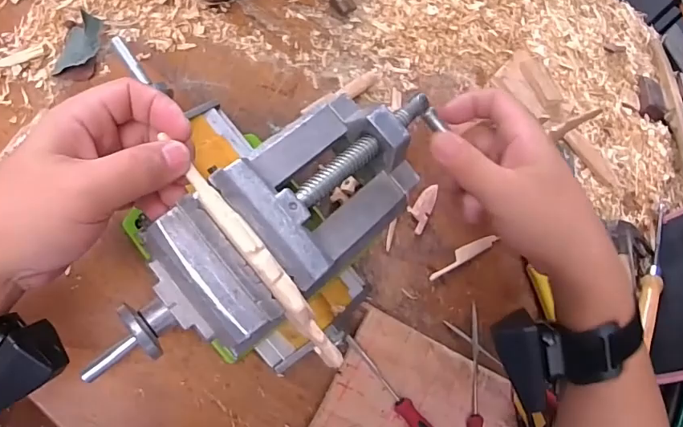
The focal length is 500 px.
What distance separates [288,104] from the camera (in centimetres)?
41.3

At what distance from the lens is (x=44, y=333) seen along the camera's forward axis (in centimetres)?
22.1

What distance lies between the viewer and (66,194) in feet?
0.614

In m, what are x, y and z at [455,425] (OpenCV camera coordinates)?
(0.100, 0.175, 0.377)

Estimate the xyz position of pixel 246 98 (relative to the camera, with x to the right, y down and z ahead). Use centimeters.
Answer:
(-7.8, -9.6, 39.9)

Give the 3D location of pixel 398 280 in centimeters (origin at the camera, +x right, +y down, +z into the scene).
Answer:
(4.8, 5.5, 40.2)

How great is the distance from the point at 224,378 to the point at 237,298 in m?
0.135

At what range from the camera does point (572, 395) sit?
289 mm

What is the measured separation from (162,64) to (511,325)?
1.106 ft

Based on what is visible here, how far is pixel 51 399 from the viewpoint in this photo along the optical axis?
28.8 cm

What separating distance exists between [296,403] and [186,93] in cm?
26.0

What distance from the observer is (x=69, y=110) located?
0.669 ft

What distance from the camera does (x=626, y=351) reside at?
258 millimetres

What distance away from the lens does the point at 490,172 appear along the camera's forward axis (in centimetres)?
27.6

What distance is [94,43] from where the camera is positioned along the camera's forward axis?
346mm
